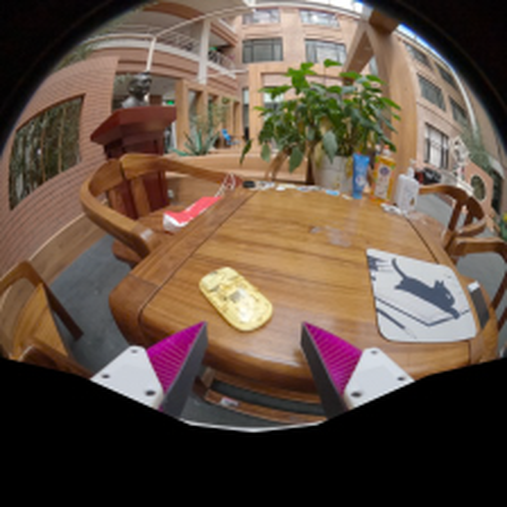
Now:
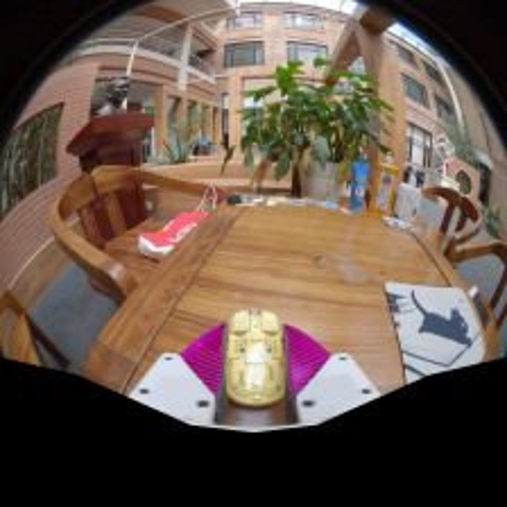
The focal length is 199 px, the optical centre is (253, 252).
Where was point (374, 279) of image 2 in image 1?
[358, 245]
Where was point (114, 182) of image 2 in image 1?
[140, 168]
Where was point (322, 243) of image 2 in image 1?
[318, 218]
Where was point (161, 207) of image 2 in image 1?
[182, 195]
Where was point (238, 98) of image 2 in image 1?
[259, 93]
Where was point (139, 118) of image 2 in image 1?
[162, 111]
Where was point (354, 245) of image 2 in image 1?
[346, 221]
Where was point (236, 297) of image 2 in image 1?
[242, 247]
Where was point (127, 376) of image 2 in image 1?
[150, 295]
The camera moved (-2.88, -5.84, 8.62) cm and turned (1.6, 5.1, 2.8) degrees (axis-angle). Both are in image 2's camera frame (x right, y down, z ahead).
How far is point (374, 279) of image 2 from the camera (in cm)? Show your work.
In image 1: (358, 245)
Lens distortion: too large to triangulate
Estimated depth ≈ 29.2 cm
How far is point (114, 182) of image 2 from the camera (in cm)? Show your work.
In image 1: (140, 168)
Lens distortion: too large to triangulate
Estimated depth ≈ 71.3 cm
